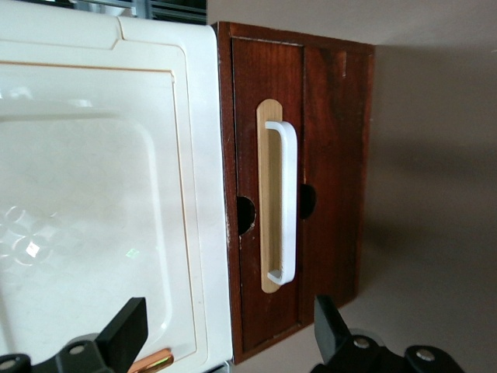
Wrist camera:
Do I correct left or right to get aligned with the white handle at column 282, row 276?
right

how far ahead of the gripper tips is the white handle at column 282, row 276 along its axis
14.3 cm

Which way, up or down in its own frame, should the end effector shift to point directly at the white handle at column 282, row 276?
down

